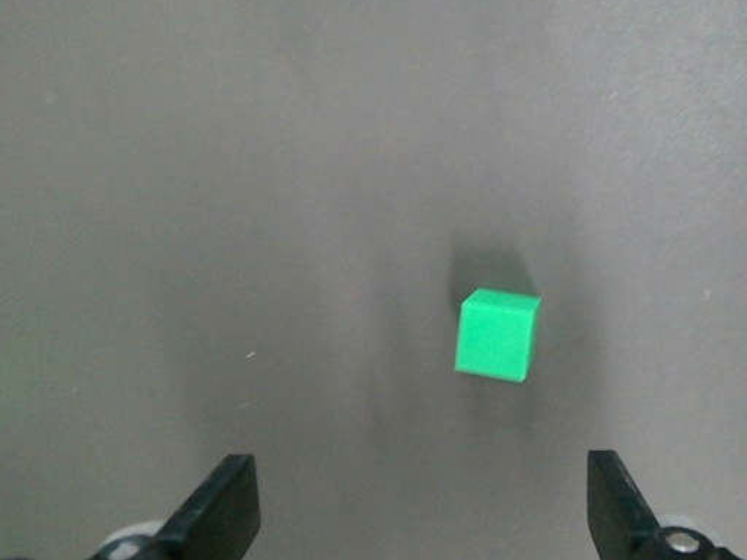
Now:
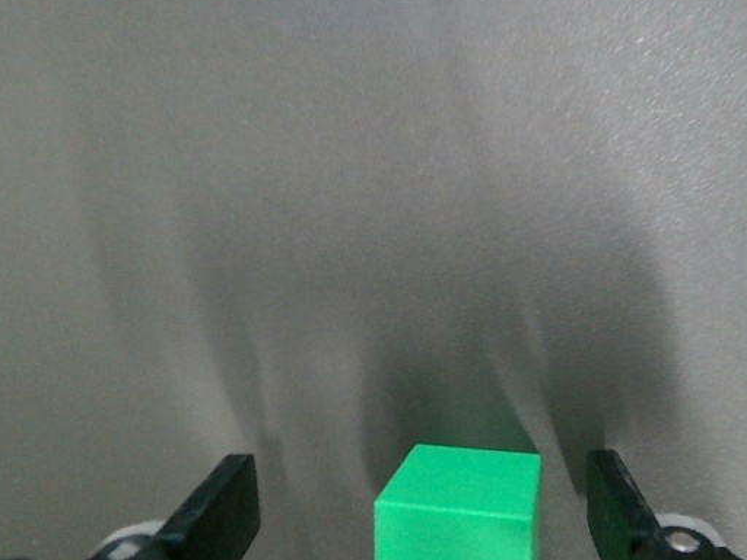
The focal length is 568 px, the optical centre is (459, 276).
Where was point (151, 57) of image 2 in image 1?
[361, 74]
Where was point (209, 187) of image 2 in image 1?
[387, 146]
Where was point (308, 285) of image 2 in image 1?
[435, 202]
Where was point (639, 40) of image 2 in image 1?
[613, 97]
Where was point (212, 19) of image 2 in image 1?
[397, 58]
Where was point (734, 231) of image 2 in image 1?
[647, 195]
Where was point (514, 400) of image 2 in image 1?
[533, 268]
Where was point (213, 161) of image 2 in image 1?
[390, 133]
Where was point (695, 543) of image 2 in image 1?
on the gripper
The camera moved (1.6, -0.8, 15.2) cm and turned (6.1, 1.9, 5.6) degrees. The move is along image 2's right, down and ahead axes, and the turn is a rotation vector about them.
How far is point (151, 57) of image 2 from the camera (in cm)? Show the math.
Same point in image 1: (361, 74)
Lens distortion: small
With the camera's turn undone = (361, 74) rotated by (-6.1, -1.9, -5.6) degrees = (329, 150)
Shift in x = 329 - 151 = 178 px
Pixels from centre = 329 - 459 = -130 px
Depth = (focal length * move right - pixels from centre * move ahead) / shift = (568 * 1.6 - (-130) * 15.2) / 178 = (908.8 - (-1976)) / 178 = 2884.8 / 178 = 16.2 cm
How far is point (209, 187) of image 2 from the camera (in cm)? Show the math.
Same point in image 1: (387, 146)
Lens distortion: small
With the camera's turn undone = (387, 146) rotated by (-6.1, -1.9, -5.6) degrees = (360, 216)
Shift in x = 360 - 209 = 151 px
Pixels from centre = 360 - 459 = -99 px
Depth = (focal length * move right - pixels from centre * move ahead) / shift = (568 * 1.6 - (-99) * 15.2) / 151 = (908.8 - (-1504.8)) / 151 = 2413.6 / 151 = 16.0 cm
